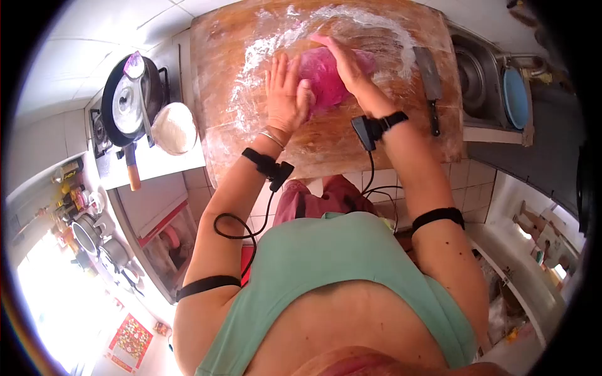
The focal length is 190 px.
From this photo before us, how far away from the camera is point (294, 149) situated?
1.680 ft

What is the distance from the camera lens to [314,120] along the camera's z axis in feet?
1.570

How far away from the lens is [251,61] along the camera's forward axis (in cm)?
42.5

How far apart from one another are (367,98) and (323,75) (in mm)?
120

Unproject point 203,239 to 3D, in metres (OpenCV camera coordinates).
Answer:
(-0.161, 0.084, 0.289)

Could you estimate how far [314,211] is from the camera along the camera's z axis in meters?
0.500

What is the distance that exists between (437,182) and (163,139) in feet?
2.360

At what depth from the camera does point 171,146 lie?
0.489 metres

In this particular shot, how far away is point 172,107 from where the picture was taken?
1.441ft

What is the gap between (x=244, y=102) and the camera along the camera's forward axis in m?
0.467

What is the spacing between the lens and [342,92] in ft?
1.411

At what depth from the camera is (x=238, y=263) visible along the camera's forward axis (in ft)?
0.997

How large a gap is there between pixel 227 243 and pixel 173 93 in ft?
1.792

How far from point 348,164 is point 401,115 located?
0.236 meters

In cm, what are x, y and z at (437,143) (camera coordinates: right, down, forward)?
(44.9, -14.9, 49.6)

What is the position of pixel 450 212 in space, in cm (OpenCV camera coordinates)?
(24.3, 3.7, 23.8)

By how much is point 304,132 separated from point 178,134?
0.377 meters

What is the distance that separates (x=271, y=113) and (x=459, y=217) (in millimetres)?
419
